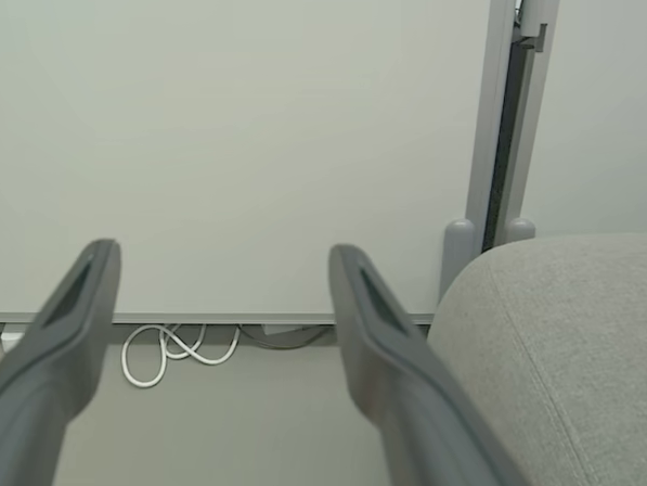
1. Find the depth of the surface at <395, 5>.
Approximately 25.9 in.
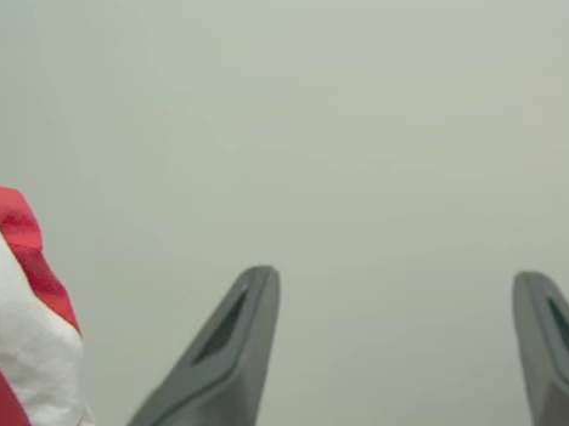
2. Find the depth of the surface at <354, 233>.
Approximately 28.8 in.
